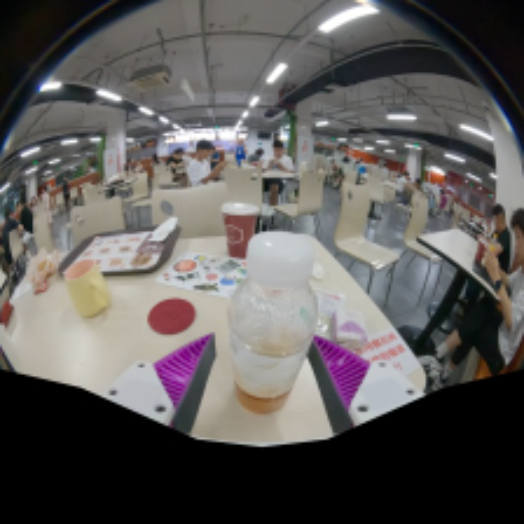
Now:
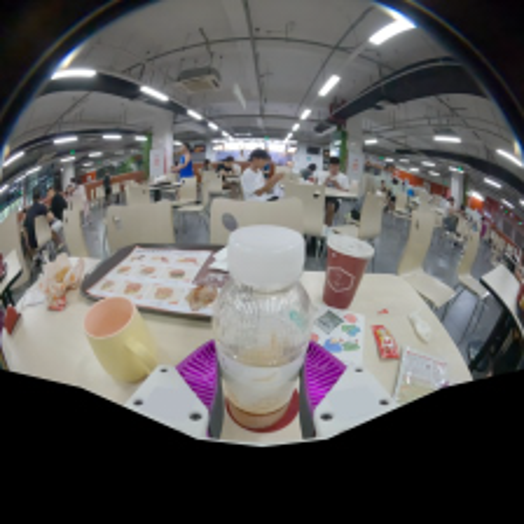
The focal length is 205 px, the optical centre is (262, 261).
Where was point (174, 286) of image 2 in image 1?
[122, 256]
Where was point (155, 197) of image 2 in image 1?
[110, 196]
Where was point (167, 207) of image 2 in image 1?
[118, 201]
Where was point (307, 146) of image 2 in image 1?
[258, 131]
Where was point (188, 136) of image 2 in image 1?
[140, 132]
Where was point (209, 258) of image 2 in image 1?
[149, 235]
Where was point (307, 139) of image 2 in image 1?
[258, 125]
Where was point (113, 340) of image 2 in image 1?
[82, 279]
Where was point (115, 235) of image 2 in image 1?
[79, 231]
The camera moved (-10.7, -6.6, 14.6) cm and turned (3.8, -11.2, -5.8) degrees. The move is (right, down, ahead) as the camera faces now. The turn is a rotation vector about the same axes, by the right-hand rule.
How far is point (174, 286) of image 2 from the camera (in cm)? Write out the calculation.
Same point in image 1: (122, 256)
Lens distortion: too large to triangulate
Depth by eye ≈ 40.4 cm
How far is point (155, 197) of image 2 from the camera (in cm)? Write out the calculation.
Same point in image 1: (110, 196)
Lens distortion: too large to triangulate
Depth by eye ≈ 246.6 cm
